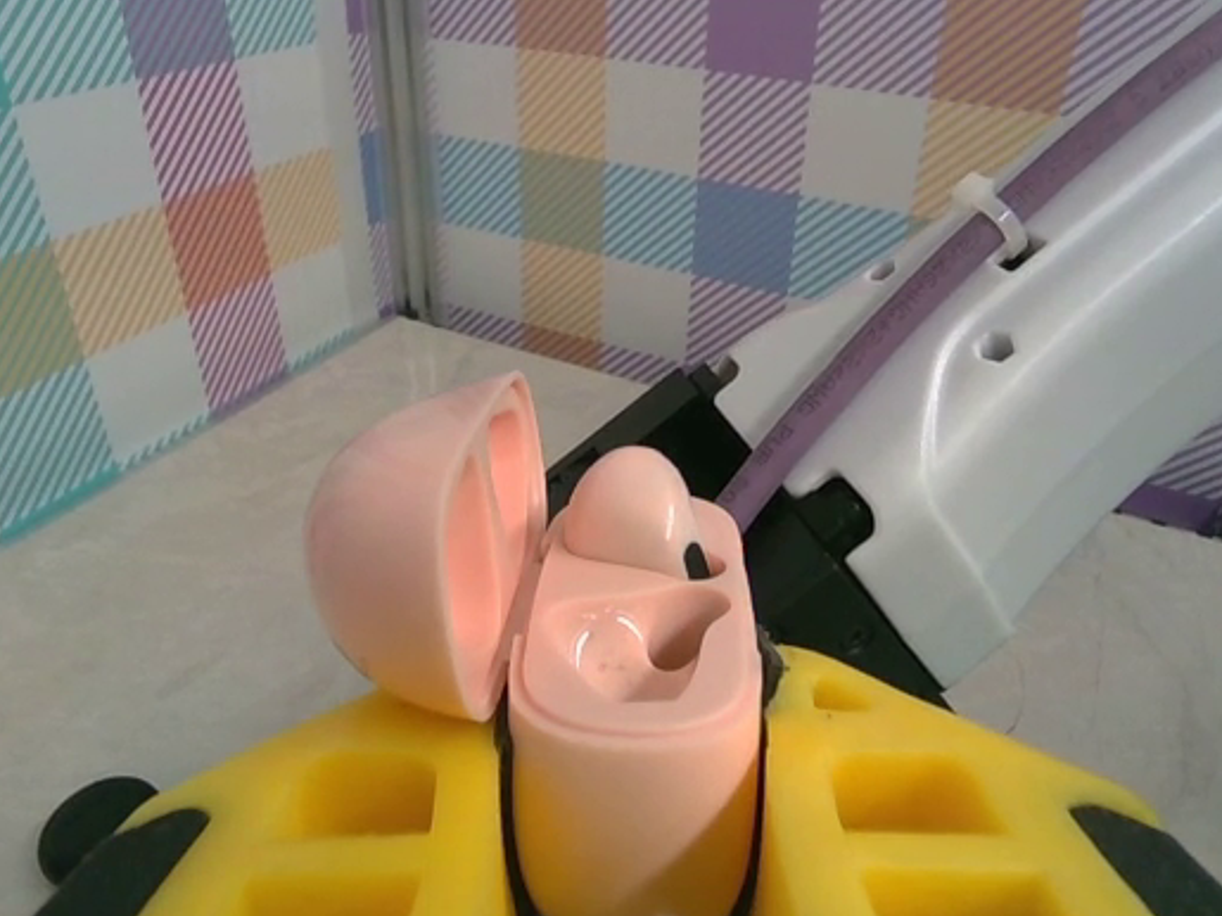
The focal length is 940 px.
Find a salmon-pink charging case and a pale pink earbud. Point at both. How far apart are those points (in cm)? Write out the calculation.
Salmon-pink charging case: at (613, 608), depth: about 8.1 cm
Pale pink earbud: at (629, 518), depth: about 8.9 cm
Offset in the image plane: about 0.7 cm
Depth offset = 8.9 - 8.1 = 0.8 cm
Straight-line distance = sqrt(offset in the image plane^2 + depth offset^2) = sqrt(0.7^2 + 0.8^2) = 1.1 cm
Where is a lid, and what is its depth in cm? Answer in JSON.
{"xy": [430, 513], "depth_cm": 6.6}
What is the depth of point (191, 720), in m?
0.475
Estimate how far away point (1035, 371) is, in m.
0.151
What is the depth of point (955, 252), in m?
0.165
